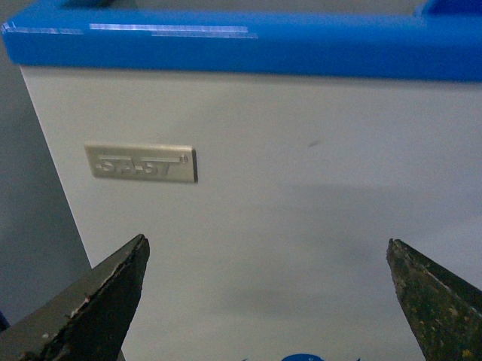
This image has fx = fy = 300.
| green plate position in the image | Can't see any green plate |
